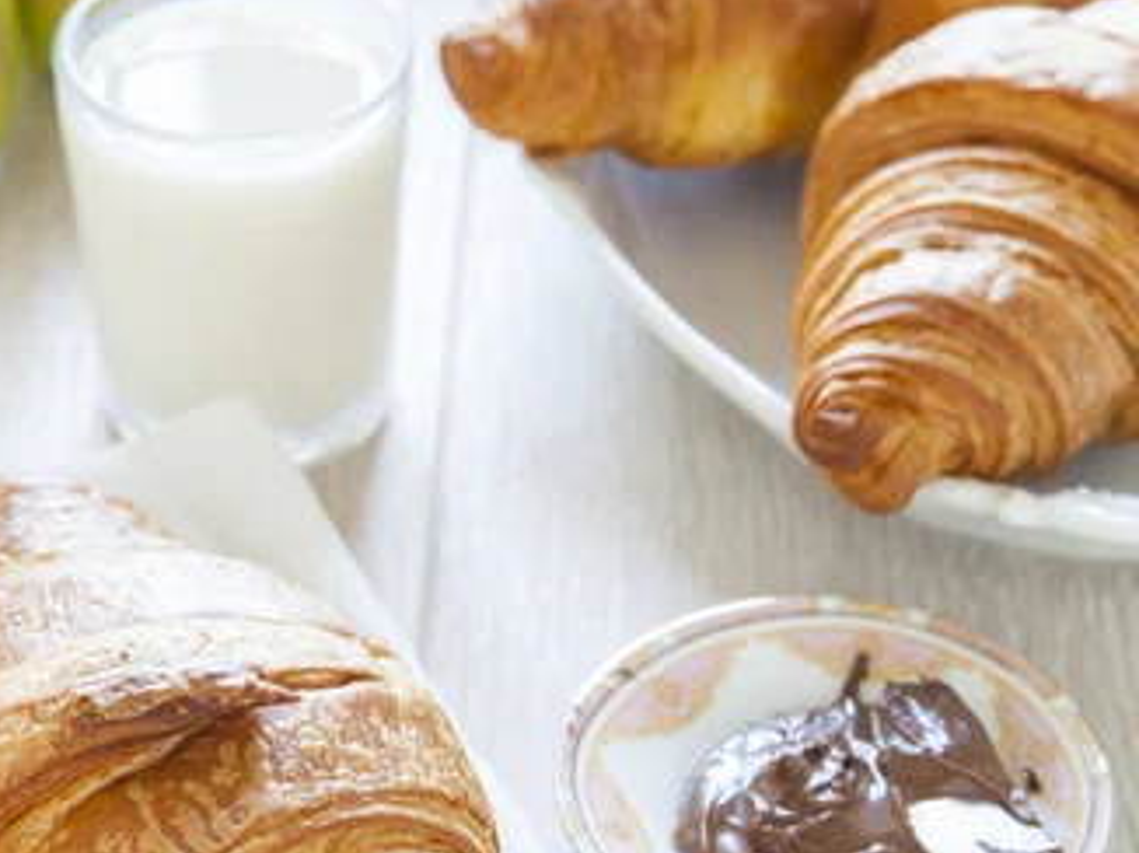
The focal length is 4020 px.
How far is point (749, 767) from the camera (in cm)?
65.8
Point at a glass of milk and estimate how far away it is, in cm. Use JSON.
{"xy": [239, 187], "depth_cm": 73.0}
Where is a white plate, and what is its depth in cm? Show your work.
Position in the image: (759, 683)
Endpoints: (564, 774), (1102, 760)
Span in pixels = sqrt((1102 - 564)^2 + (774 - 760)^2) = 538 px
Physical span ≈ 9.0 cm
Distance = focal length * physical span / span in pixels = 4020 * 9.0 / 538 = 67.2 cm
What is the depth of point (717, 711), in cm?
67.9
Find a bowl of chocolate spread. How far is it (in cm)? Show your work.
Position in the image: (819, 781)
Endpoints: (560, 795), (1105, 767)
Span in pixels = sqrt((1105 - 560)^2 + (795 - 767)^2) = 546 px
Physical span ≈ 9.0 cm
Distance = focal length * physical span / span in pixels = 4020 * 9.0 / 546 = 66.3 cm
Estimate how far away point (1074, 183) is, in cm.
72.1
